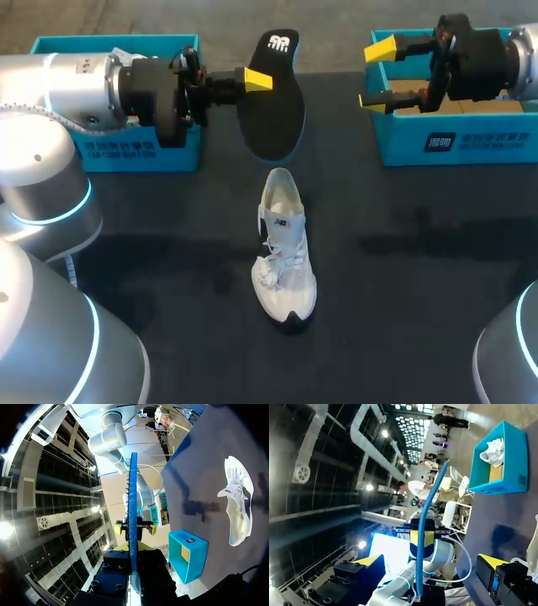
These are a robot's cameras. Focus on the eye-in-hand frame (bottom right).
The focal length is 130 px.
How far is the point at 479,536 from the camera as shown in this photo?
687 millimetres

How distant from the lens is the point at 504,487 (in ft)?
1.355

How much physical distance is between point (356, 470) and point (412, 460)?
360.3 centimetres

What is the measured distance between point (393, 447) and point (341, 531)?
5.868 metres

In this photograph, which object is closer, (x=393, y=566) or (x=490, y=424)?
(x=393, y=566)

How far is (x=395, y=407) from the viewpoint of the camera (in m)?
5.966

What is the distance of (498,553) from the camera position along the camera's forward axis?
45.3 centimetres

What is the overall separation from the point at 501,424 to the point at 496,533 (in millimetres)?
541

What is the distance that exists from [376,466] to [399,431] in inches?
105.26

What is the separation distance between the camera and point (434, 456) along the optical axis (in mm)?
6919

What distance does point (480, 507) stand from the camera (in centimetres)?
76.0

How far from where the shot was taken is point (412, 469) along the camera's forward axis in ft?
25.894

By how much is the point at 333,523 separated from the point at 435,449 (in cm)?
680.6

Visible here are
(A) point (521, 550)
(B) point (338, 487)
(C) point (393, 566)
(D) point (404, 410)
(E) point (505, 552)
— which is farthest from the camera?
(D) point (404, 410)

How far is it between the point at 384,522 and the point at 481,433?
588.5 centimetres

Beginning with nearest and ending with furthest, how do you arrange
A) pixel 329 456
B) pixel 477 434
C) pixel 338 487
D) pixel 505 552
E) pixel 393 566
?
1. pixel 505 552
2. pixel 393 566
3. pixel 477 434
4. pixel 329 456
5. pixel 338 487

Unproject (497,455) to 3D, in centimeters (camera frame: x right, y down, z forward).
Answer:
(45.2, -25.9, 48.0)

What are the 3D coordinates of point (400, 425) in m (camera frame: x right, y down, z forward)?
(-0.442, -4.987, 7.056)

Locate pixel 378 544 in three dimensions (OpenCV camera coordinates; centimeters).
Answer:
(-42.8, 63.6, 201.5)

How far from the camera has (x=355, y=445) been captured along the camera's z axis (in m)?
5.379

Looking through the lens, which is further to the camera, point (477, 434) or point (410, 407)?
point (410, 407)

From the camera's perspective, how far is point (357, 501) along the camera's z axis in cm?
672.7

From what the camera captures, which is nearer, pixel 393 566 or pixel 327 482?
pixel 393 566
